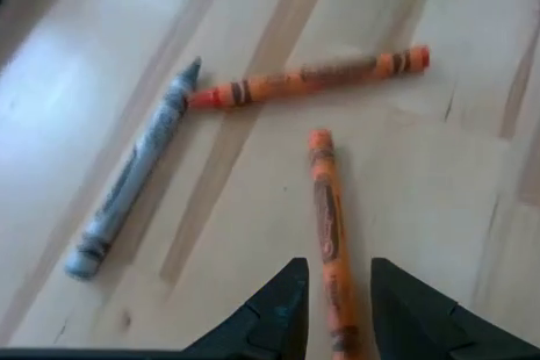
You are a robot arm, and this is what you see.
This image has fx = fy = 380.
How far does the TCP still need to travel forward to reach the level of the orange crayon at (330, 237)?
=> 0.015 meters
The orange crayon at (330, 237), left or right of the fingertips, and how much?
=> 0.003 meters to the left
